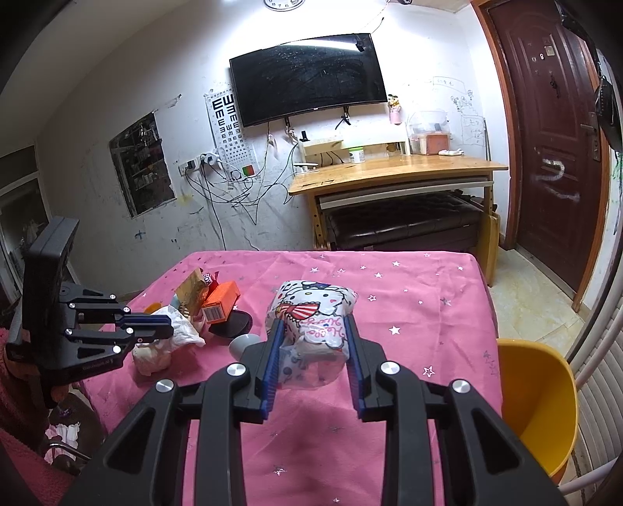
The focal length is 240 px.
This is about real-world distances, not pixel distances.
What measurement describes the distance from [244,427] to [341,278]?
0.715ft

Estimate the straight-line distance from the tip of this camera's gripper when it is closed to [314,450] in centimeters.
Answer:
9.2

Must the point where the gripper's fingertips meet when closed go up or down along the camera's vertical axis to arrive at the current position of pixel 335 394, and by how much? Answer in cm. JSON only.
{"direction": "down", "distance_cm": 6.6}

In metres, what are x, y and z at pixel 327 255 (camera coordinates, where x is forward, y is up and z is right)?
(0.375, 0.016, 0.023)

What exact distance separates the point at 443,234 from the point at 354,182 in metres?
0.571

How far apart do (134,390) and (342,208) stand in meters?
1.382

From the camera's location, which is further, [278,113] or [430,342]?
[278,113]

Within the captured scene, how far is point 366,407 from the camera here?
0.065 m

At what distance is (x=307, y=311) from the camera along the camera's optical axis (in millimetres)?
118

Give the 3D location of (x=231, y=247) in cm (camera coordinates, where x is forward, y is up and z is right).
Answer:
(183.4, 14.1, -64.6)

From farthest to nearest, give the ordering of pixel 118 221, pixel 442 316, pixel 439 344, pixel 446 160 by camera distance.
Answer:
pixel 118 221
pixel 446 160
pixel 442 316
pixel 439 344

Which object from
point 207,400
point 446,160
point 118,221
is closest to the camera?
point 207,400

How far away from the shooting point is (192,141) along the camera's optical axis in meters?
1.420

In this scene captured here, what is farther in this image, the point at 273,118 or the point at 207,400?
the point at 273,118

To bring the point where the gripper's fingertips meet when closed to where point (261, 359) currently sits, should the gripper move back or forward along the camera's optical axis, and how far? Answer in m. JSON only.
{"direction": "back", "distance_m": 0.039}

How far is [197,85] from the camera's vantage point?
1.208 metres

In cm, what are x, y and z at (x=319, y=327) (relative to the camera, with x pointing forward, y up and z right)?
(10.6, -2.8, 0.3)

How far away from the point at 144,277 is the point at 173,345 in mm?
2389

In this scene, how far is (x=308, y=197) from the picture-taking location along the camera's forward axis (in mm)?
1041

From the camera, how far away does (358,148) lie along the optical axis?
1.366 meters

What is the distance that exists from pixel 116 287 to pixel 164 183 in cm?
151.5

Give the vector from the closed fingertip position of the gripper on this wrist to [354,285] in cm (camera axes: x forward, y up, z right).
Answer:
(16.6, 1.2, 5.1)

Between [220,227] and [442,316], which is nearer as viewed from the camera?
[442,316]

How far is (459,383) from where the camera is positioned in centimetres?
6.4

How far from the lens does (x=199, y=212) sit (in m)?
1.691

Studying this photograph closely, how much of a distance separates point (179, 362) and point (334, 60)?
1.707 meters

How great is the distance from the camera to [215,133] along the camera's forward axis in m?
1.404
